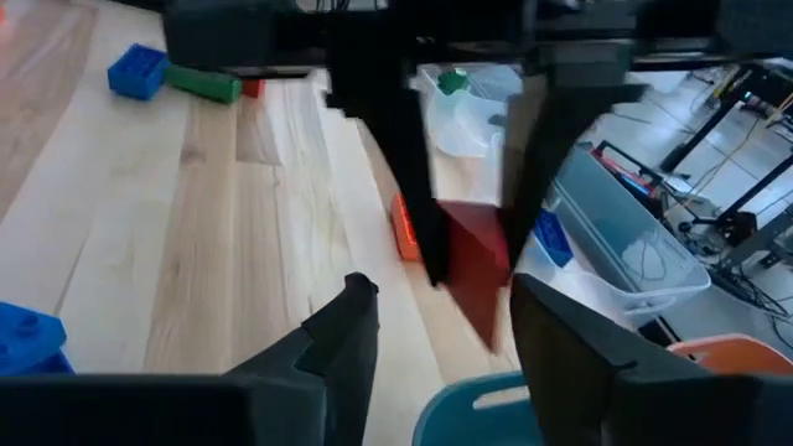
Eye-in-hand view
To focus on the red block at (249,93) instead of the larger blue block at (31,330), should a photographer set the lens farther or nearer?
Farther.
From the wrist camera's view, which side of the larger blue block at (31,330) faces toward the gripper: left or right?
Right.
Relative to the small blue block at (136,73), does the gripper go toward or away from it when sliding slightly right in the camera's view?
Away from.
